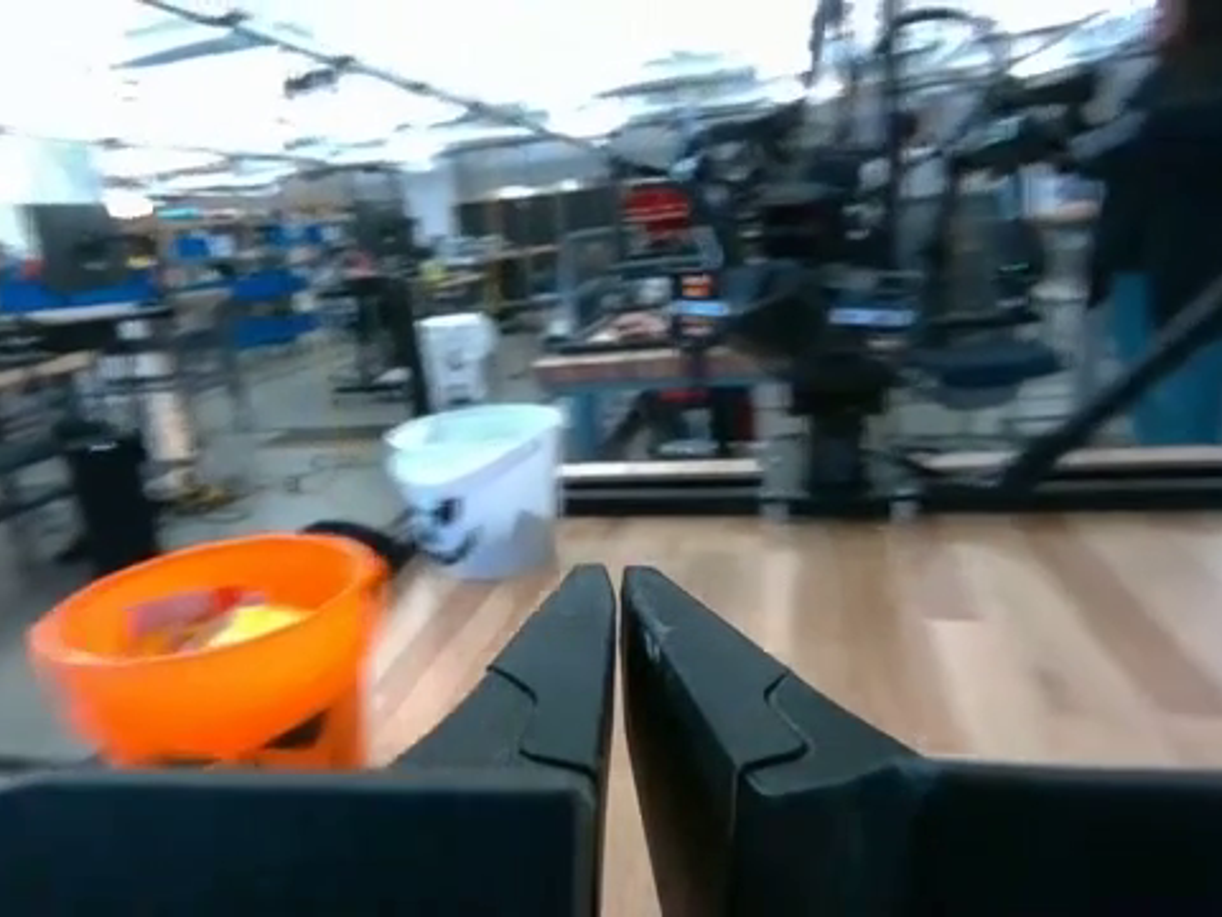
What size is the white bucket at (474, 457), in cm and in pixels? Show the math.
Actual size ≈ 12.2 cm
Edge pixels: (400, 492), (558, 492)
Apparent size = 558 - 400 = 158 px
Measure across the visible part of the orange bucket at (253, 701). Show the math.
Actual size ≈ 14.1 cm
Edge pixels: (31, 648), (365, 652)
Apparent size = √((365 - 31)² + (652 - 648)²) = 334 px
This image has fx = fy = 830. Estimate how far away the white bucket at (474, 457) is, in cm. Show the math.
Depth = focal length × actual size / apparent size = 830 × 12.2 / 158 = 64.1 cm
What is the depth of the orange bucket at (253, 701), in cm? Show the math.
Depth = focal length × actual size / apparent size = 830 × 14.1 / 334 = 35.0 cm
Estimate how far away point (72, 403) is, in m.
3.81
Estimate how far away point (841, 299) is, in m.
0.55
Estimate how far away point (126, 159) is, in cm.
470.9
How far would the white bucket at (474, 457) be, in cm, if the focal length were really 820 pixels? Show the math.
Depth = focal length × actual size / apparent size = 820 × 12.2 / 158 = 63.3 cm
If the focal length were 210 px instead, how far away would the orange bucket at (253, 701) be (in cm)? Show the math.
Depth = focal length × actual size / apparent size = 210 × 14.1 / 334 = 8.9 cm
